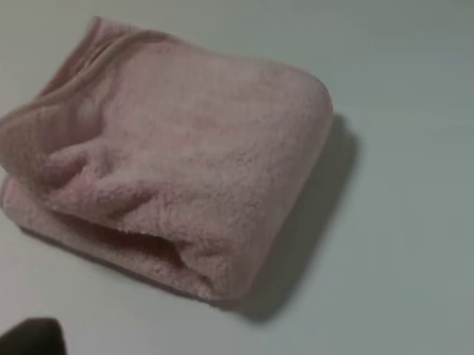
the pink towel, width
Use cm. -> It's about 16.0 centimeters across.
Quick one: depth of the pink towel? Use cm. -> Depth: 42.4 centimeters.
